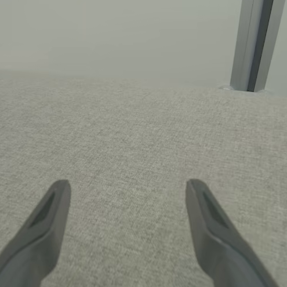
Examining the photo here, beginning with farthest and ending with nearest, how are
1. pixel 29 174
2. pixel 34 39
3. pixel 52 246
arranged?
pixel 34 39, pixel 29 174, pixel 52 246

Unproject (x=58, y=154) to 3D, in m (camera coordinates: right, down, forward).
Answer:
(-0.053, 0.006, 0.174)

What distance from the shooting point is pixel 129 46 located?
629 millimetres

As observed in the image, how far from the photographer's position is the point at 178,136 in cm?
19.1

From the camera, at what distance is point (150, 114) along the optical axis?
22.3 cm

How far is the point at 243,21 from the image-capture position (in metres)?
0.531

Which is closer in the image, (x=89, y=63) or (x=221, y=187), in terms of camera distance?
(x=221, y=187)

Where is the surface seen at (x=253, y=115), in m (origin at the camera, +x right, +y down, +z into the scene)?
(0.080, -0.020, 0.219)

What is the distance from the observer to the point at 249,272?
6.6cm

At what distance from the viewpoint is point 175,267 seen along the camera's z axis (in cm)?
10.7

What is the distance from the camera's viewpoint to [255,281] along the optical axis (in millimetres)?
64

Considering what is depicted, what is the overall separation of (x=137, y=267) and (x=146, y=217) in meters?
0.026

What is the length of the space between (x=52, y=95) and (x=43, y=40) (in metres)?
0.502

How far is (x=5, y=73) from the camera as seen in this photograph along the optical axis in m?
0.357

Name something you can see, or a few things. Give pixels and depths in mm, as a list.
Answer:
- metal post (256, 11): 520 mm

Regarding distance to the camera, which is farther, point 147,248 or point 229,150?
point 229,150

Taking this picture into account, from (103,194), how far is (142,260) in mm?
43

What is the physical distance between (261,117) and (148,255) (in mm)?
148
